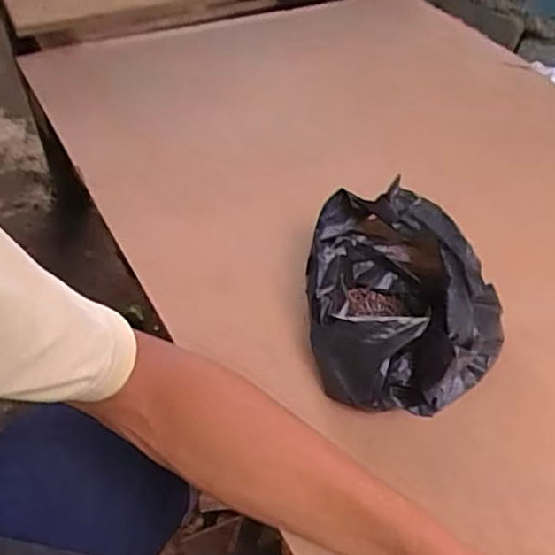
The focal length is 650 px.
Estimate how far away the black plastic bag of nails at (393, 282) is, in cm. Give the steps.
Edges: (399, 177), (397, 410)
Actual span ≈ 20.3 cm
Apparent span = sqrt((399 - 397)^2 + (410 - 177)^2) = 233 px
Distance from the camera = focal length * actual span / apparent span = 650 * 20.3 / 233 = 56.6 cm
